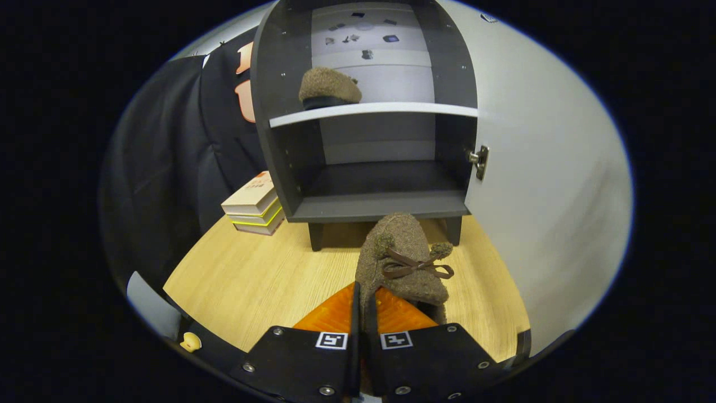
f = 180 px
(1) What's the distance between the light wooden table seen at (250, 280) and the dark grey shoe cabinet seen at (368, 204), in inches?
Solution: 12.8 in.
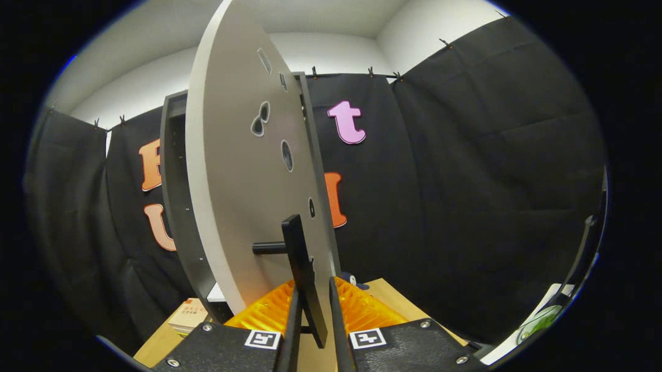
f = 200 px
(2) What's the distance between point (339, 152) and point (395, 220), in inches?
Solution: 14.3 in.
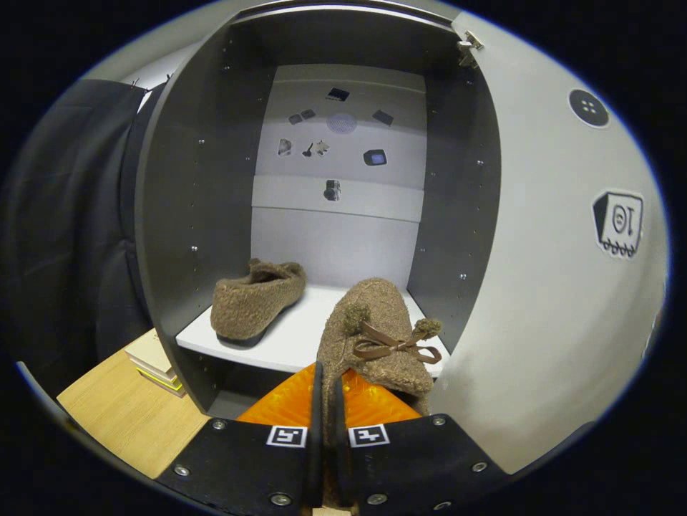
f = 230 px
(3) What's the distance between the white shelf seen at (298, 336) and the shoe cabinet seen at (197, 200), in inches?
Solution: 9.0 in.
